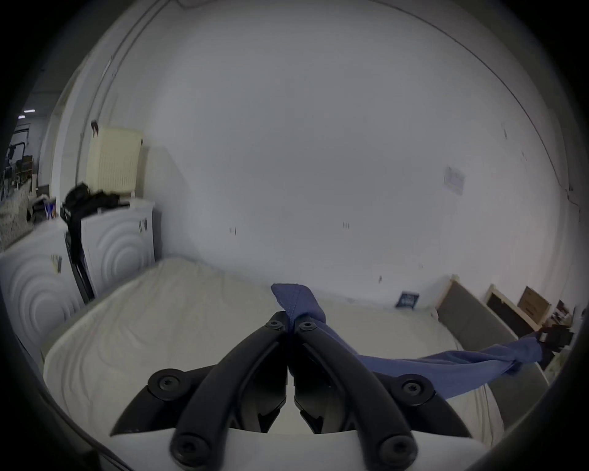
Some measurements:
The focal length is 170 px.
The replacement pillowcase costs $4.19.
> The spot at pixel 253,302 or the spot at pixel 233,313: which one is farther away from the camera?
the spot at pixel 253,302
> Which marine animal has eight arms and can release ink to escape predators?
The octopus
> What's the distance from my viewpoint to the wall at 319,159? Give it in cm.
approx. 86.4 cm
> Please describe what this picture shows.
The picture shows a wide-angle view of a black gripper with a piece of blue fabric at its tips, in front of a bed with a pale cover beside a plain white wall.
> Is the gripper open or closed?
The gripper is closed on a piece of fabric.
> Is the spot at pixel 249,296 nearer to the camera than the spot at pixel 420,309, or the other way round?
the spot at pixel 249,296
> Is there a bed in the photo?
Yes, there is a bed in the photo.
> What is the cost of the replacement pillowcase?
The replacement pillowcase costs $4.19.
